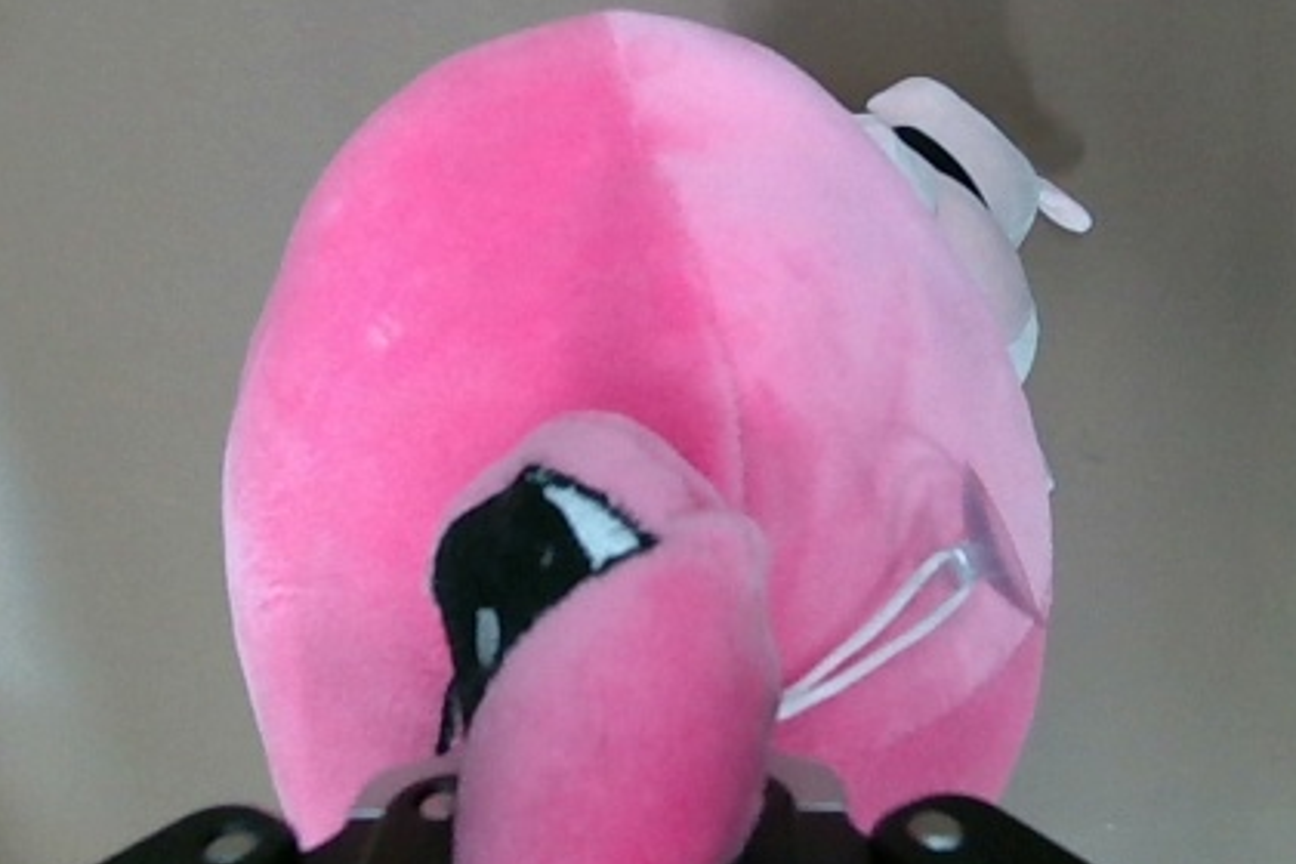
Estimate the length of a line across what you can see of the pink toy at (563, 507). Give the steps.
Actual span ≈ 12.0 cm
Opposite edges: (226, 475), (1046, 554)
Span in the image = √((1046 - 226)² + (554 - 475)²) = 824 px
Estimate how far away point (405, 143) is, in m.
0.17
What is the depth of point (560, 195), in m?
0.16
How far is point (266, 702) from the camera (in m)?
0.16
